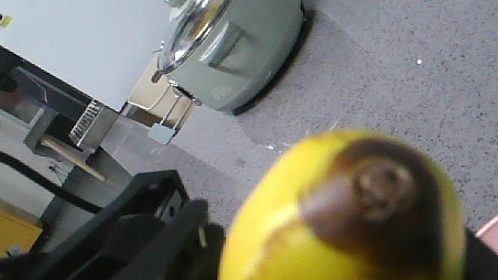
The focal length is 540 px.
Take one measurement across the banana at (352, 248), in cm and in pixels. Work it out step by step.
Physical span ≈ 3.4 cm
Edge pixels: (225, 248), (464, 248)
Span in the image = 464 - 225 = 239 px
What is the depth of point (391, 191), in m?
0.07
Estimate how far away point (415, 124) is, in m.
0.52
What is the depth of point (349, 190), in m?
0.07
